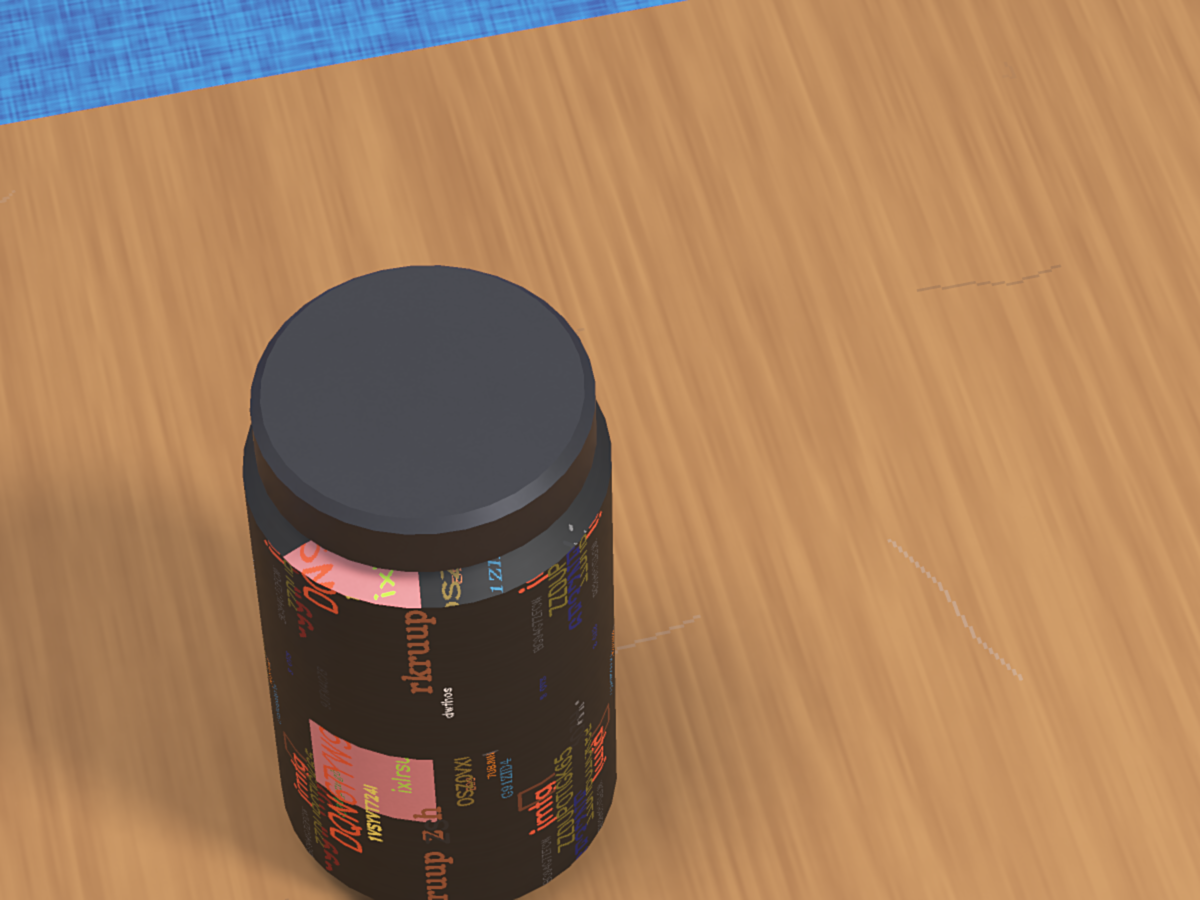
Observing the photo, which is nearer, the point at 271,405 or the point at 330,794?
the point at 271,405

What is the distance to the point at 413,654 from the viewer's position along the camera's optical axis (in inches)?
30.62

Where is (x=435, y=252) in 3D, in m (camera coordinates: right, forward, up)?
(-0.036, 0.959, 0.044)

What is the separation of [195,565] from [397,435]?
5.96 inches

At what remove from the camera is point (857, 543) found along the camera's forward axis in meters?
0.907

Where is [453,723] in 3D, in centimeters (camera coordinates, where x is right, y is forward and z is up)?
(-2.7, 79.5, -5.0)

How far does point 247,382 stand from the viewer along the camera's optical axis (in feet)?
3.072

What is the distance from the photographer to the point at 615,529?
0.910m

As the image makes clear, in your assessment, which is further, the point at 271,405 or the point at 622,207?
the point at 622,207

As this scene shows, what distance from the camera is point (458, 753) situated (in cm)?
80.3

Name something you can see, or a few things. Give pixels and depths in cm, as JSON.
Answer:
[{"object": "jar", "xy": [435, 583], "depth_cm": 76.6}]

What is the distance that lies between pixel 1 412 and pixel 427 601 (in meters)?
0.196

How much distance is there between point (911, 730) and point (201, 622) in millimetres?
148

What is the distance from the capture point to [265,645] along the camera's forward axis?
0.817m

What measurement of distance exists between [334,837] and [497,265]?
16.8 cm

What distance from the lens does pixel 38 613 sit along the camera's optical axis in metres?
0.899

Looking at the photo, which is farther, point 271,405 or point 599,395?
point 599,395

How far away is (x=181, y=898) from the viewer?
855 mm
